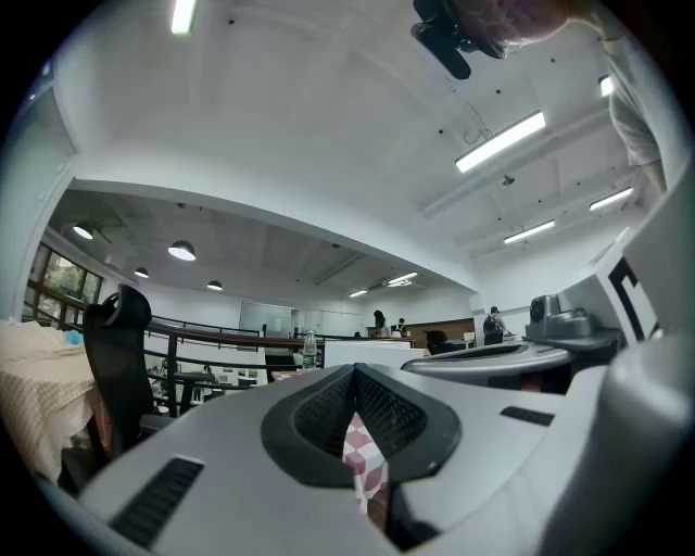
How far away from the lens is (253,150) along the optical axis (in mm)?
1504

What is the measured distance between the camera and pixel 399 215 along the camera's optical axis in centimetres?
266.1

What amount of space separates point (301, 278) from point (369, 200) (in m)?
4.854

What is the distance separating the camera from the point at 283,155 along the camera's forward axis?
1.706 m

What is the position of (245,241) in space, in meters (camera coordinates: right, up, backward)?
(-2.929, 1.122, -4.167)

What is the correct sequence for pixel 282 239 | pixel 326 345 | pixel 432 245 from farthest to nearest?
pixel 282 239
pixel 432 245
pixel 326 345

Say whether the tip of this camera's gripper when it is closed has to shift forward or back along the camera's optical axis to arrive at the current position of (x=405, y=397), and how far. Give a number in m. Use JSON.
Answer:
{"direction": "back", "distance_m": 0.046}

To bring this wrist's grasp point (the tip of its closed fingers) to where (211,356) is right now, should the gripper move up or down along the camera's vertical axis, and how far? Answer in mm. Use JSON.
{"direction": "down", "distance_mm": 2620}

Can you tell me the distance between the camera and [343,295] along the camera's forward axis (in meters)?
6.669

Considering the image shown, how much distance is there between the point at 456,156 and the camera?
201.6 centimetres

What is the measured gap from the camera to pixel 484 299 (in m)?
4.000

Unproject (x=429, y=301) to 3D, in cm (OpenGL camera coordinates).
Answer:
(281.7, -71.7, -537.8)

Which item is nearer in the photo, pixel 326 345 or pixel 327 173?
pixel 326 345

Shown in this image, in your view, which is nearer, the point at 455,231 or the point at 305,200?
the point at 305,200

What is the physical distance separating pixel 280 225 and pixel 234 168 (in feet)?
2.738

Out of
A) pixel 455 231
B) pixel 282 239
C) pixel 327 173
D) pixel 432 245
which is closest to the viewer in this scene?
pixel 327 173

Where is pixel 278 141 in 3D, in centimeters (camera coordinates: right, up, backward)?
(-93.9, 186.5, -170.4)

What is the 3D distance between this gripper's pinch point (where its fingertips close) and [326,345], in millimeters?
902

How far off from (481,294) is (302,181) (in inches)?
208.17

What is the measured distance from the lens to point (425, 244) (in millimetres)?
2903

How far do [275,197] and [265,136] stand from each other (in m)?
1.095

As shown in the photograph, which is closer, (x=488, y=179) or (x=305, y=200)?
(x=305, y=200)

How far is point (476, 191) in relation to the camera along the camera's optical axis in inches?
91.25

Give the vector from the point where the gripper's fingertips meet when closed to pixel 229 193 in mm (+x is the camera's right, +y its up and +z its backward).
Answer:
(-1157, 896, -1160)

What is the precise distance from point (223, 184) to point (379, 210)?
6.820 ft

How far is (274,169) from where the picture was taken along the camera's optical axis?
5.239 ft

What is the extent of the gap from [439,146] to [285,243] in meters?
4.187
